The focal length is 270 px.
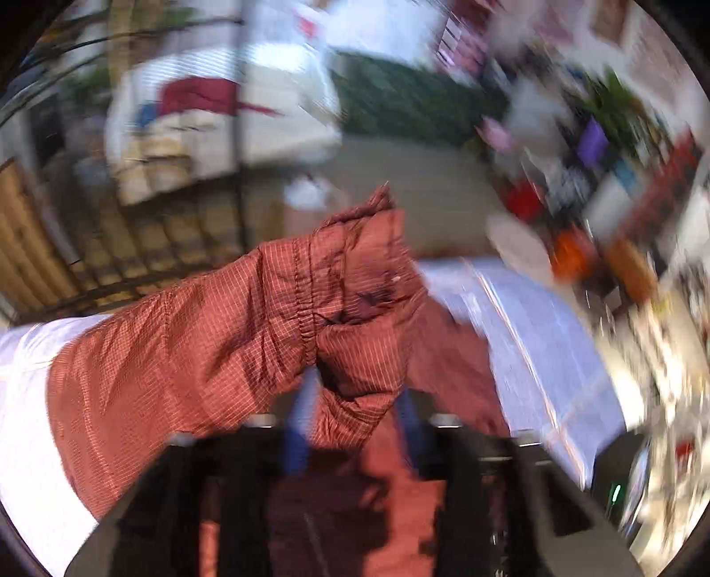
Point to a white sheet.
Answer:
[27, 400]

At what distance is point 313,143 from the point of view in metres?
1.153

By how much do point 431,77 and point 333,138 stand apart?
1361 millimetres

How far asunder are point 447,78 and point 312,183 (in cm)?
180.4

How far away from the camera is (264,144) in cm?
108.7

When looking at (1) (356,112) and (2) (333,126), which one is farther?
(1) (356,112)

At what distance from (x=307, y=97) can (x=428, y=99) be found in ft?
4.023

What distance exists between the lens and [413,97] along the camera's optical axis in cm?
177.2

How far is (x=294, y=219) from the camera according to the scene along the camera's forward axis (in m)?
0.946

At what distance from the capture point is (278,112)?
1126 mm

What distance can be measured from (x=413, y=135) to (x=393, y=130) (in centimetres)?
21.6

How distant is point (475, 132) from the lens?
2.166 metres

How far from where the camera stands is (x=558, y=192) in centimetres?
138.8

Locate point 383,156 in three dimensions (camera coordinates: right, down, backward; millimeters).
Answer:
(245, -1103, -1897)

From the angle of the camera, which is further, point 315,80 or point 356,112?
point 356,112

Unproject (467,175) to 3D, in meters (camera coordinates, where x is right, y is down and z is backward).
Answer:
(1.018, -1.088, -2.053)

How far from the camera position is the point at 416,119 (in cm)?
196.3
